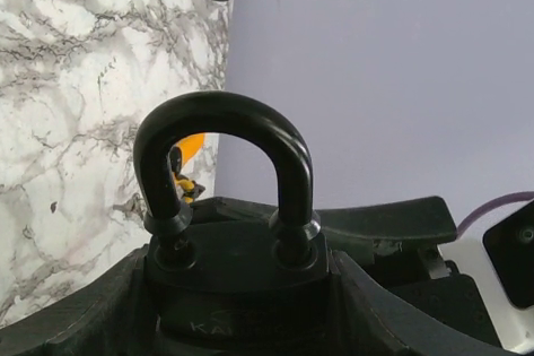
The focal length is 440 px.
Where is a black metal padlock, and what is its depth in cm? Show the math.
Position in the image: (230, 283)
Edge pixels: (146, 225), (313, 211)
Apparent span = sqrt((313 - 146)^2 + (225 - 211)^2) = 168 px
Physical span: about 4.3 cm
Distance from the camera = focal length * physical span / apparent span = 440 * 4.3 / 168 = 11.3 cm
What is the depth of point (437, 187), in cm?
75.6
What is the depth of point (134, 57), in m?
0.455
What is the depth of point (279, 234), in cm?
11.6
